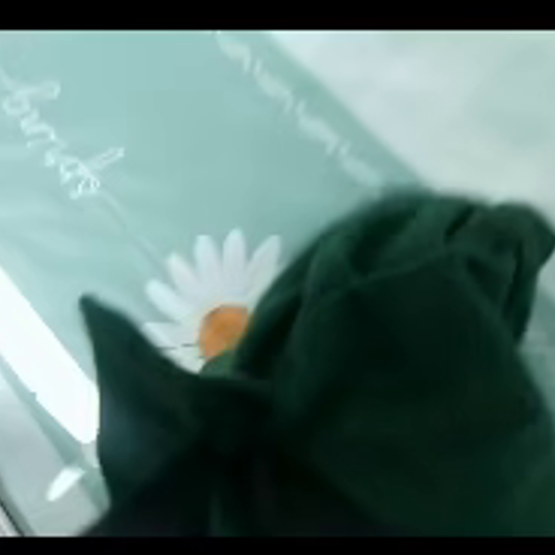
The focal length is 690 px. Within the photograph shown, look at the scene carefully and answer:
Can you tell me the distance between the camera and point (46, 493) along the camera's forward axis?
41.9 cm

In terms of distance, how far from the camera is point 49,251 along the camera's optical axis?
42.7 centimetres

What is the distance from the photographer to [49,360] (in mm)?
424

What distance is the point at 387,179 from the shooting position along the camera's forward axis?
0.359 metres

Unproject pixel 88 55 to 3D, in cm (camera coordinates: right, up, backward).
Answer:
(-11.6, 13.6, -42.6)

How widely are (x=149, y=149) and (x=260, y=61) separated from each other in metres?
0.081

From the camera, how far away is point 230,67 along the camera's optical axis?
393 mm

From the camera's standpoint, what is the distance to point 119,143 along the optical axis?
41.4cm

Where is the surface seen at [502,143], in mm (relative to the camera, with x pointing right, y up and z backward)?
(106, 63, -342)

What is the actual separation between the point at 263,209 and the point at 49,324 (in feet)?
0.516

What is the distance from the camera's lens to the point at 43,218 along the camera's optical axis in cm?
43.2

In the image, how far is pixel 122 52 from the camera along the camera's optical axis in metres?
0.418

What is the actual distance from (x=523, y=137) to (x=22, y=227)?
297mm

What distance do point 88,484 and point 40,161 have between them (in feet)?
0.669

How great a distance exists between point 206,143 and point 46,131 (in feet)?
0.370

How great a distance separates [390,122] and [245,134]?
0.079m

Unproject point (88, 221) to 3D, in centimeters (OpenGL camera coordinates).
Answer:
(-11.5, 3.4, -41.8)

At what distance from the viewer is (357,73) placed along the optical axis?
0.369 meters
